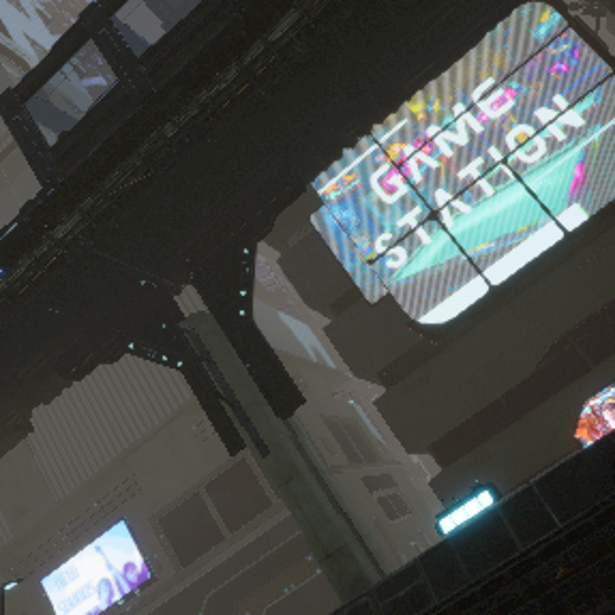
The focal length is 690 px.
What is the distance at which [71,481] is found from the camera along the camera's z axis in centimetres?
3044

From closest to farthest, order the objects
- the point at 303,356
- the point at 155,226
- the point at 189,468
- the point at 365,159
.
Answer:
the point at 155,226, the point at 365,159, the point at 189,468, the point at 303,356

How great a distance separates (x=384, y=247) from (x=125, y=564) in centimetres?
1761

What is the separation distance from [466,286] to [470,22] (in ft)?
25.2

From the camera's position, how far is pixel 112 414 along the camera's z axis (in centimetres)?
3036

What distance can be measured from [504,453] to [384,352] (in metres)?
4.79

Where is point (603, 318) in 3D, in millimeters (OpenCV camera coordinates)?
(9004, 431, 21289)

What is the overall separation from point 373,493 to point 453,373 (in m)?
10.2

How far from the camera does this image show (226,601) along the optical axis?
87.9 feet

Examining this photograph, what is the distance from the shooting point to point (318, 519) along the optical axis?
13.8 m

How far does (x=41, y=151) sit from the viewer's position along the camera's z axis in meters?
15.1

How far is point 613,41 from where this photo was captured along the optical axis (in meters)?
79.6

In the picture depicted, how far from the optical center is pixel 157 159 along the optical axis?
1446cm

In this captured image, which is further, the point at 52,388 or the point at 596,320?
the point at 596,320

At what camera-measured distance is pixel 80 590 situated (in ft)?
94.8

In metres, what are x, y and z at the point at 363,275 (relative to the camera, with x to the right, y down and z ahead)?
(1.79, -0.94, 22.63)

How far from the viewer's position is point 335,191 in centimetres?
2339

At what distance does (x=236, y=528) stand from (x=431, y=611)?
18098 mm

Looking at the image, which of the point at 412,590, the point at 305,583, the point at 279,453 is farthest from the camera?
the point at 305,583

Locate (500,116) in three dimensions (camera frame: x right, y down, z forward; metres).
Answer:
(5.91, -5.76, 21.97)

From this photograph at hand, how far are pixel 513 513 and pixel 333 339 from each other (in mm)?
12353

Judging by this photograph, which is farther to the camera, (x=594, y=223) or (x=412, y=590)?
(x=594, y=223)

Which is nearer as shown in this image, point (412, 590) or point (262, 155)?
point (412, 590)
